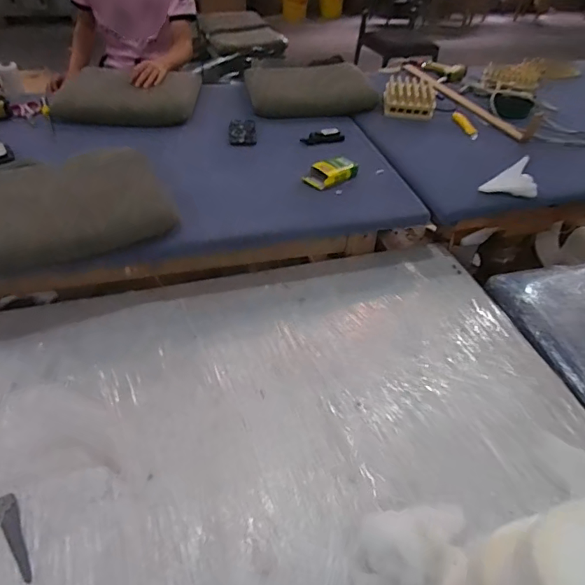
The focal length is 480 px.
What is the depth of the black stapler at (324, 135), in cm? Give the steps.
Edges: (299, 140), (344, 135)
True size: about 14.2 cm
Size in the image = sqrt((344 - 299)^2 + (140 - 135)^2) = 45 px
Depth = focal length * true size / size in the image = 480 * 14.2 / 45 = 151.5 cm
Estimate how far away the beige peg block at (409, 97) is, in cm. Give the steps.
Edges: (382, 97), (436, 97)
True size: about 18.5 cm
Size in the image = 436 - 382 = 54 px
Depth = focal length * true size / size in the image = 480 * 18.5 / 54 = 164.4 cm
